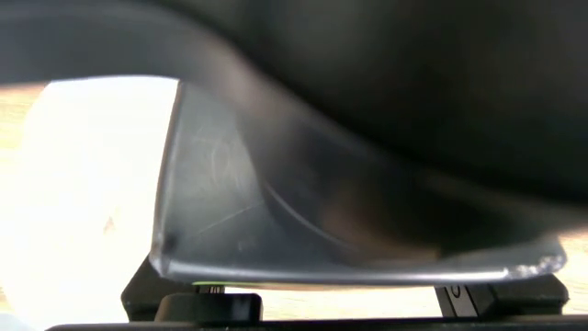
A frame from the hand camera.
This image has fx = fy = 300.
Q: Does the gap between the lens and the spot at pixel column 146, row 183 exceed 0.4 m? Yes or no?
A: No
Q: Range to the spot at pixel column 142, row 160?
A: 0.32 m
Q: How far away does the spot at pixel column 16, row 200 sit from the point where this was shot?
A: 0.26 m
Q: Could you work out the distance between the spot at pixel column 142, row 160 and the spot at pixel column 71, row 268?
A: 0.12 m
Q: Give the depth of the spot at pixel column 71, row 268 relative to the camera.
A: 0.27 m
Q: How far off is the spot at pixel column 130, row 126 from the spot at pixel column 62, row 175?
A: 0.08 m
